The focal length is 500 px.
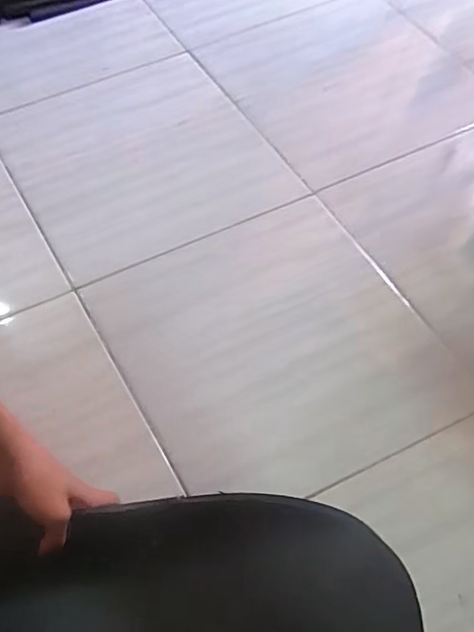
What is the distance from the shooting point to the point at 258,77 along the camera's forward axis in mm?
995

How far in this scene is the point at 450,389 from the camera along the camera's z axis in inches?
27.28

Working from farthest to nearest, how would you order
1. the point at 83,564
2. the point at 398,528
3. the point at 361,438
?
the point at 361,438
the point at 398,528
the point at 83,564

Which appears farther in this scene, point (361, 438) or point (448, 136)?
point (448, 136)

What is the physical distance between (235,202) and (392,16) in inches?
20.91

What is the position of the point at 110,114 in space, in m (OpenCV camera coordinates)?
(-0.222, -0.319, 0.917)

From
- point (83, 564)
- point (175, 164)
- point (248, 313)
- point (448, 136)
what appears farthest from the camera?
point (448, 136)

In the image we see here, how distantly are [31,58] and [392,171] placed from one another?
64.0 cm

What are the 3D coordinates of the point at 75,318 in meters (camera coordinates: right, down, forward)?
(-0.222, 0.005, 0.679)

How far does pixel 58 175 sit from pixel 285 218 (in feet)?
1.17

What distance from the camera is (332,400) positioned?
658mm

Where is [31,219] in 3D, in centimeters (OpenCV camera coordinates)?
(-31.3, -14.0, 76.9)

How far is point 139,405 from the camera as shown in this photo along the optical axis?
0.62 meters

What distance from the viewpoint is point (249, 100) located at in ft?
3.17

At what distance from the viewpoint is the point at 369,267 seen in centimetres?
79.3

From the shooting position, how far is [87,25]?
1051mm

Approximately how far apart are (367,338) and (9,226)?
0.54m

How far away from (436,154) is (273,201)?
264mm

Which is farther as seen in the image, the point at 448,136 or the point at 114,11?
the point at 114,11

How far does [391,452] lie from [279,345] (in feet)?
0.62

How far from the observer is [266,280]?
2.480 ft

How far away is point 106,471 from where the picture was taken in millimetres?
549
